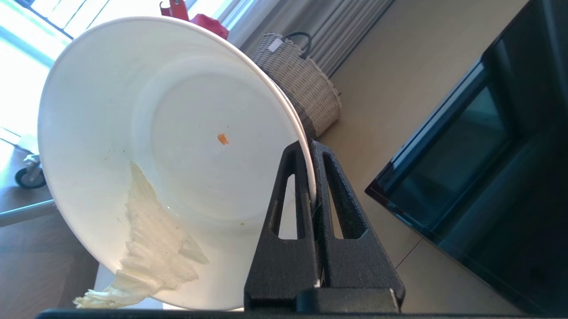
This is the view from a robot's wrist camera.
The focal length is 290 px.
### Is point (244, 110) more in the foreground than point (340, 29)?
yep

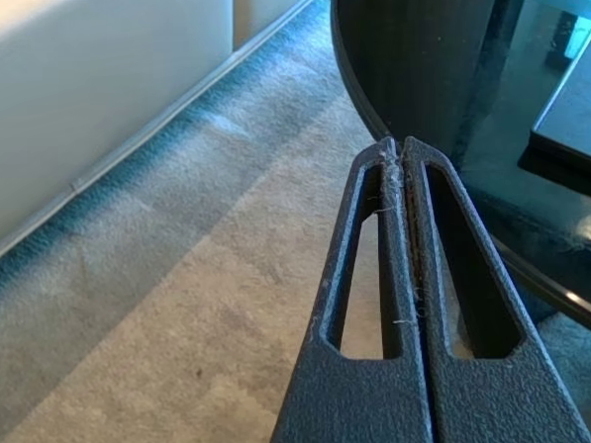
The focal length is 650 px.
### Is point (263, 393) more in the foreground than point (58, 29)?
nope

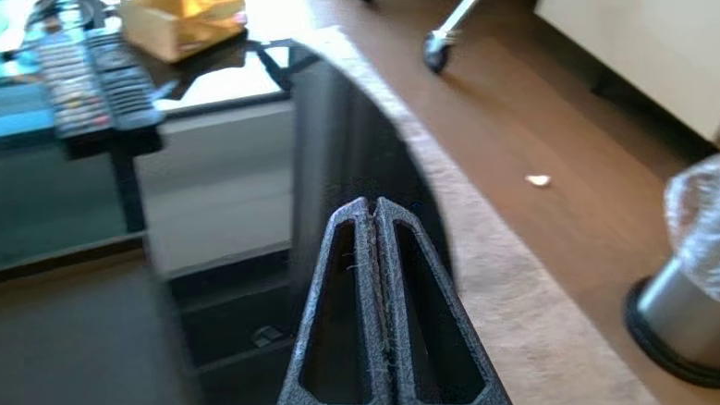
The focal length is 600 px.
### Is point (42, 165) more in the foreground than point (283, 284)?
nope

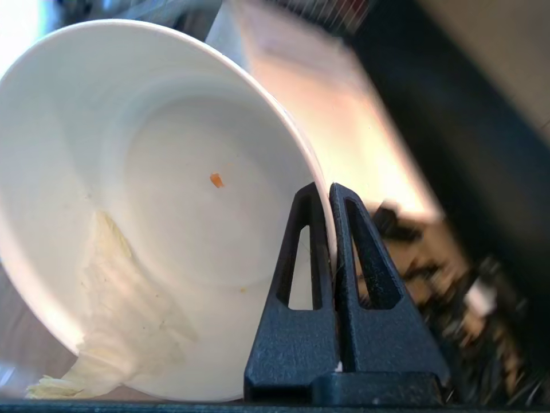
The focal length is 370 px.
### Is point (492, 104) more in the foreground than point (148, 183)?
nope

